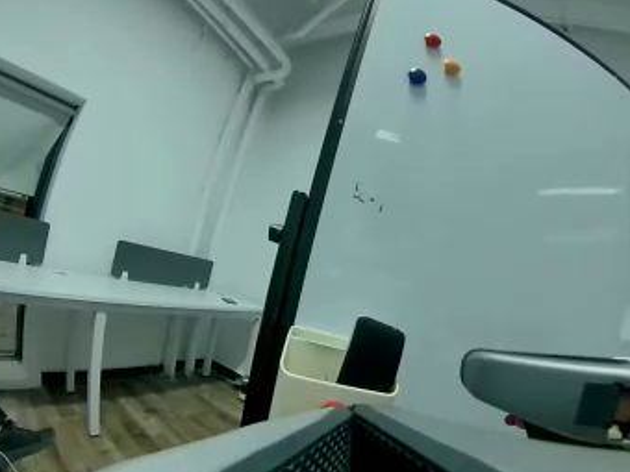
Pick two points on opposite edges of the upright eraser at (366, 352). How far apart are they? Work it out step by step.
Actual size: about 5.5 cm
Edge pixels: (347, 348), (399, 361)
Apparent size = sqrt((399 - 347)^2 + (361 - 348)^2) = 54 px
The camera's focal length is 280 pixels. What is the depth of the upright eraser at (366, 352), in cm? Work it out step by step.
Distance from the camera = focal length * actual size / apparent size = 280 * 5.5 / 54 = 28.5 cm
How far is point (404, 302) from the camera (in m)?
0.358
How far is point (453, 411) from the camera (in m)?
0.361
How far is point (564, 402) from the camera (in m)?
0.084
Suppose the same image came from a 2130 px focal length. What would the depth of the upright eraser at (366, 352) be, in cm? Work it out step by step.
Distance from the camera = focal length * actual size / apparent size = 2130 * 5.5 / 54 = 216.9 cm
